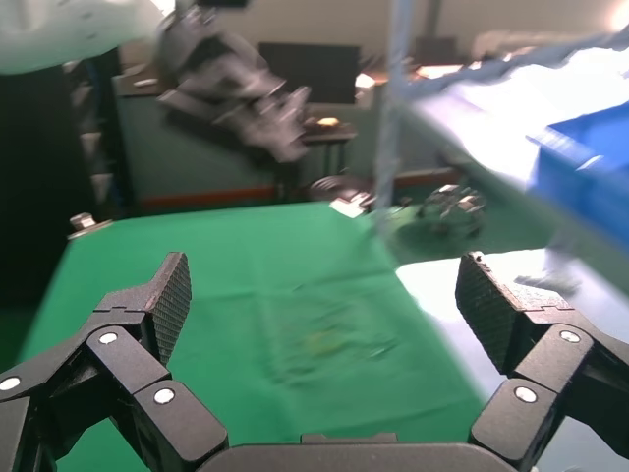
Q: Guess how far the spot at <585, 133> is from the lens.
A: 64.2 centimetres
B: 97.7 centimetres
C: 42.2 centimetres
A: C
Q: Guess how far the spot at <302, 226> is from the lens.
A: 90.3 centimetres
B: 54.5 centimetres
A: A
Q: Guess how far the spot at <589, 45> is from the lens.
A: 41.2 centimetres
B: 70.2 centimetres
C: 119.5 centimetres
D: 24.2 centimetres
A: B
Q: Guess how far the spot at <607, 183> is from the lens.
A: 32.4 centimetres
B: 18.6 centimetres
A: A
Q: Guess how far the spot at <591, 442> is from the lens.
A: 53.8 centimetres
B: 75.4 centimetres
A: A
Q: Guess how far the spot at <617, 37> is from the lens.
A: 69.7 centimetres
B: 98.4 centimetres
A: A
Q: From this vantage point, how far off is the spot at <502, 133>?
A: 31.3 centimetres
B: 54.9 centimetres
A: B
